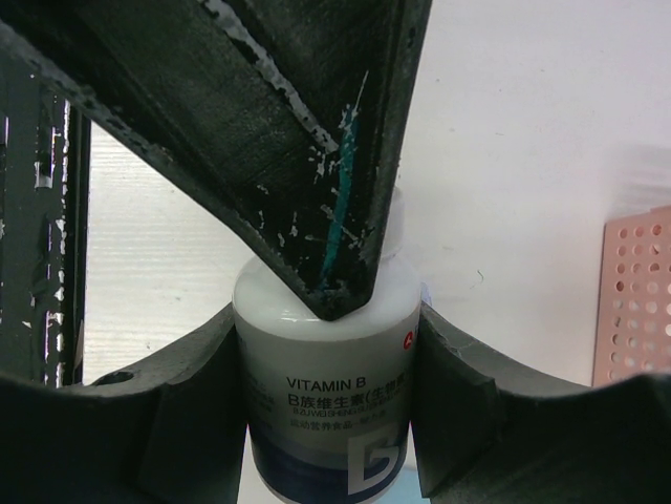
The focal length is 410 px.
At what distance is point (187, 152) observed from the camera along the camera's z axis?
0.065 metres

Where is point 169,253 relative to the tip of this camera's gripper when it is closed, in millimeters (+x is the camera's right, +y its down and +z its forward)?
(-120, -17, 150)

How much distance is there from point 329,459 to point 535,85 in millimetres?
366

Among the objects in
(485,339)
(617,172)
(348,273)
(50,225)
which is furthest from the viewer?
(617,172)

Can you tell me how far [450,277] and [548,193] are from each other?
0.118 m

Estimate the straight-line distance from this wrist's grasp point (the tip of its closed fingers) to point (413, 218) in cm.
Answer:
19.9

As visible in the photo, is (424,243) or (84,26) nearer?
(84,26)

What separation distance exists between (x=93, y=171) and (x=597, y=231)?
0.414 metres

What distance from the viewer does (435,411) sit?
95 millimetres

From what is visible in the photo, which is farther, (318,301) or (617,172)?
(617,172)

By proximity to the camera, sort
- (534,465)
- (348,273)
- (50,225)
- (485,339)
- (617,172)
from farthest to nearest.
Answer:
(617,172), (485,339), (50,225), (348,273), (534,465)

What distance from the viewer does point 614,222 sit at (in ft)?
1.148

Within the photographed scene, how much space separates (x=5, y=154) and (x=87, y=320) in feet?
0.419

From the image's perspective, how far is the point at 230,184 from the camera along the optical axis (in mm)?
69

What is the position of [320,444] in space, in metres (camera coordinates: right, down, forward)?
(-0.004, 0.048, 0.102)

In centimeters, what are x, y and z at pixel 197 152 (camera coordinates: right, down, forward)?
(-2.2, -1.6, 6.6)

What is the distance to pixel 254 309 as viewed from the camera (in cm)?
9.4

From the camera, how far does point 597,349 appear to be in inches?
13.84

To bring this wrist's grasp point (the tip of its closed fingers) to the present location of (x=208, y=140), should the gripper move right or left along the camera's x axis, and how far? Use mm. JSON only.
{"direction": "left", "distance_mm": 18}

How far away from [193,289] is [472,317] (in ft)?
0.729

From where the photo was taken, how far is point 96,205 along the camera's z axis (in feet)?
0.958

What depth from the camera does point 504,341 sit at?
1.120ft

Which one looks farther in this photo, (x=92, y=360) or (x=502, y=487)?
(x=92, y=360)

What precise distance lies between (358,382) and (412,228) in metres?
0.249

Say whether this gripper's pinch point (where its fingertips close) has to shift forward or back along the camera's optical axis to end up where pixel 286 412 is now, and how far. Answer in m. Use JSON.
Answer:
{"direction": "back", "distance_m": 0.050}

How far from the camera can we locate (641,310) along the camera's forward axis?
1.027 feet

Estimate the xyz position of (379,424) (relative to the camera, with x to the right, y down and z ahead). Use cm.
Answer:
(1.1, 4.4, 10.4)
